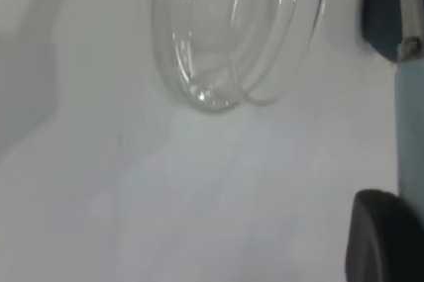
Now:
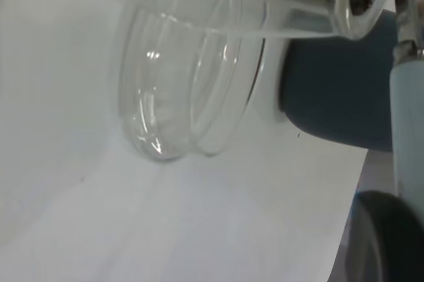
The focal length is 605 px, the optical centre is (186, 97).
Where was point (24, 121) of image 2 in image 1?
[37, 87]
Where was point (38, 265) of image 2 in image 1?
[78, 224]
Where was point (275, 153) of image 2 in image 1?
[359, 89]
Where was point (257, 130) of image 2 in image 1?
[331, 66]
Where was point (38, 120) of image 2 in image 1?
[54, 84]
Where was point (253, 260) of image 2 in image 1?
[340, 199]
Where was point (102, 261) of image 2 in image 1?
[153, 214]
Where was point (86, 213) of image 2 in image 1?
[127, 170]
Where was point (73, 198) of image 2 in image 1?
[109, 157]
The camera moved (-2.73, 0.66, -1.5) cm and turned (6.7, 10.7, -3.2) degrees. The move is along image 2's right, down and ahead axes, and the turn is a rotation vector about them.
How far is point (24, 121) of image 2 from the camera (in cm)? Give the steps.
Same point in image 1: (37, 87)
Lens distortion: small
Without the rotation = (37, 87) rotated by (-6.7, -10.7, 3.2) degrees = (-92, 148)
Shift in x = -92 - 24 = -116 px
Pixels from centre = -92 - 186 = -278 px
Depth = (focal length * move right - pixels from centre * move ahead) / shift = (605 * (-2.73) - (-278) * (-1.5)) / (-116) = (-1651.65 - 417) / (-116) = -2068.65 / (-116) = 17.8 cm
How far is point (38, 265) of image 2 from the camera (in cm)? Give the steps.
Same point in image 1: (78, 224)
Lens distortion: small
Without the rotation = (78, 224) rotated by (-6.7, -10.7, 3.2) degrees = (-60, 299)
Shift in x = -60 - 38 = -98 px
Pixels from centre = -60 - 186 = -246 px
Depth = (focal length * move right - pixels from centre * move ahead) / shift = (605 * (-2.73) - (-246) * (-1.5)) / (-98) = (-1651.65 - 369) / (-98) = -2020.65 / (-98) = 20.6 cm
